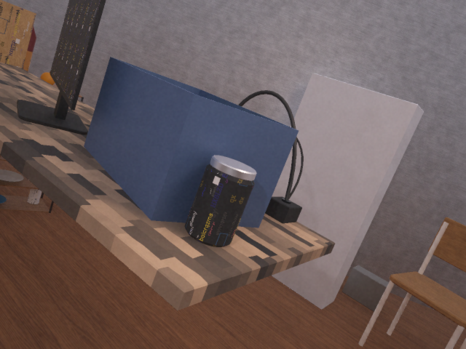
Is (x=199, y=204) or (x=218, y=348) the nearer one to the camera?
(x=199, y=204)

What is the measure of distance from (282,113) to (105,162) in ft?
7.788

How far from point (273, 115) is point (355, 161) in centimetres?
88.9

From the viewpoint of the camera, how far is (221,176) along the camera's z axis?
1.957 ft

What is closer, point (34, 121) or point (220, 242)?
point (220, 242)

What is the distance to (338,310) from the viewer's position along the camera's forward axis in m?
2.563

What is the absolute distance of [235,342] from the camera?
1825mm

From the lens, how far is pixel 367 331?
7.222ft

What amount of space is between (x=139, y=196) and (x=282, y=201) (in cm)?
38.4

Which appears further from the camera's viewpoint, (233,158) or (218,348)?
(218,348)

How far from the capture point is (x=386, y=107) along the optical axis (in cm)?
228.8

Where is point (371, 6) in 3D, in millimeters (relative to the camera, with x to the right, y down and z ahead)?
(1034, -1257, 2843)

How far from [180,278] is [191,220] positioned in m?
0.146

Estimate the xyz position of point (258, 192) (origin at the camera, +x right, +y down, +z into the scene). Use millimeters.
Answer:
(50, 36, 763)

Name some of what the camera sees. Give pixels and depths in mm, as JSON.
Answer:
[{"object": "jar", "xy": [220, 201], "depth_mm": 602}]

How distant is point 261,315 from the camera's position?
7.022 ft

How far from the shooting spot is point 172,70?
304.2 cm

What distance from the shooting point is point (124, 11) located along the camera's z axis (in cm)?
298.7
